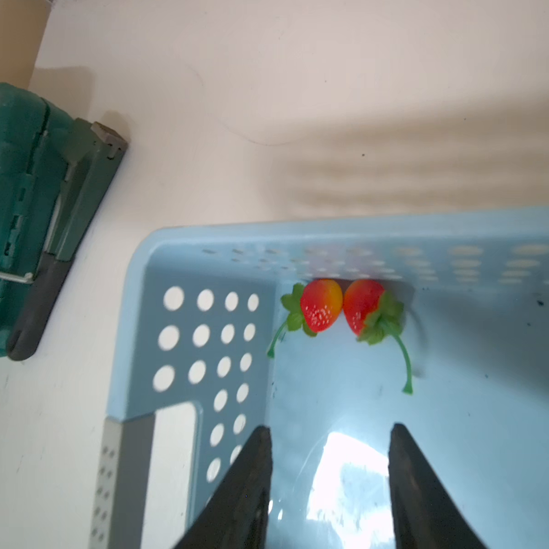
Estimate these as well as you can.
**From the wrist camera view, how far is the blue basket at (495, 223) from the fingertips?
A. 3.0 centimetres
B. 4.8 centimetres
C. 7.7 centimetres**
C.

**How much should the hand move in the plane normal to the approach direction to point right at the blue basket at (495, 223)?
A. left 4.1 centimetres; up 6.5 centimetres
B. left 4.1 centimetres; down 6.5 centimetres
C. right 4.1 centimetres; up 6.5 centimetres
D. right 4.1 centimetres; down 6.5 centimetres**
C.

